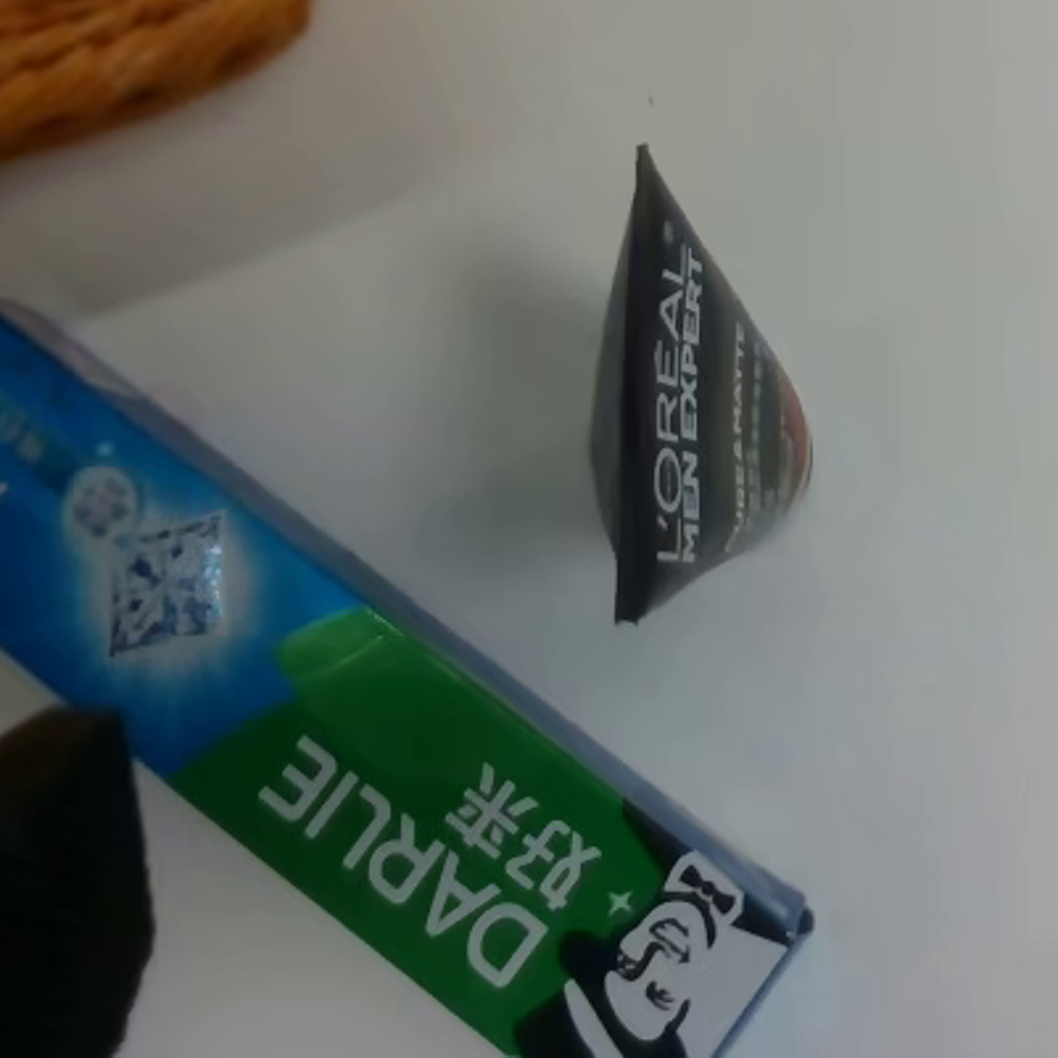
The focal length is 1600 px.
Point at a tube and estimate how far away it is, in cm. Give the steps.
Position in the image: (692, 412)
Endpoints: (655, 165), (719, 566)
Span in pixels = sqrt((719 - 655)**2 + (566 - 165)**2) = 406 px
Physical span ~ 7.6 cm
Depth = focal length * physical span / span in pixels = 1600 * 7.6 / 406 = 30.0 cm
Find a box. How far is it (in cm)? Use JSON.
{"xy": [357, 806], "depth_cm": 33.6}
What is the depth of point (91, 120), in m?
0.392
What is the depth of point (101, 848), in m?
0.114
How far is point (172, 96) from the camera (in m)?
0.387
